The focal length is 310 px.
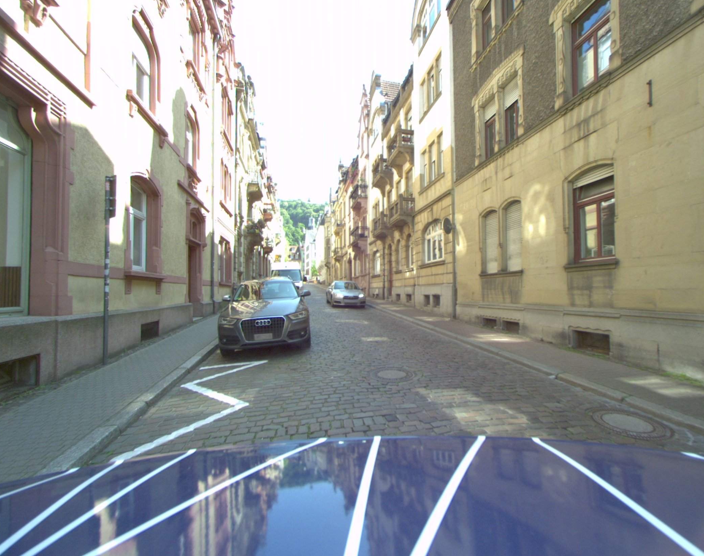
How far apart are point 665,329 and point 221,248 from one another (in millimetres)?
16137

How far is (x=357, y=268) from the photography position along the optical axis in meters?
31.1

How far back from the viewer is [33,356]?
4.40m

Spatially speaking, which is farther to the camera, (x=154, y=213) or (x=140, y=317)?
(x=154, y=213)

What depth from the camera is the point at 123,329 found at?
6458 mm

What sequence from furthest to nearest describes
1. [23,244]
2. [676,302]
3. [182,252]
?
1. [182,252]
2. [23,244]
3. [676,302]

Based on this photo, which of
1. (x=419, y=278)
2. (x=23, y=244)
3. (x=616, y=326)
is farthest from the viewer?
(x=419, y=278)

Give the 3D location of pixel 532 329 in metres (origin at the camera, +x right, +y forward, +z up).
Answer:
(4.40, 7.08, -1.25)

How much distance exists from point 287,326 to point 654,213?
651 centimetres

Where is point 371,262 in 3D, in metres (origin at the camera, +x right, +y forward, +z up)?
(1.70, 23.91, 1.14)

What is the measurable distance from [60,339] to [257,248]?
74.8ft

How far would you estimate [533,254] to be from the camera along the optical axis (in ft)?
23.3

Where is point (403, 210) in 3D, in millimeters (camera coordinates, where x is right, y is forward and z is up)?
(2974, 16935, 3736)

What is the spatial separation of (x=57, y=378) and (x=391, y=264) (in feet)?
55.5

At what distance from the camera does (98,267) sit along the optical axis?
18.1 ft

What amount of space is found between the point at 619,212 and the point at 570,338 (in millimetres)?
2604

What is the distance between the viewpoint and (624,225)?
195 inches

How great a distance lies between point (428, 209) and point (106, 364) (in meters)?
11.4

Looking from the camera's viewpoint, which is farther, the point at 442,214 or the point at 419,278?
the point at 419,278

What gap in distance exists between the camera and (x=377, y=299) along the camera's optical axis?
21.3 meters

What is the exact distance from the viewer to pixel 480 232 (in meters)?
9.42

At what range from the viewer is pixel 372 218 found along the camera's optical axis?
2386cm
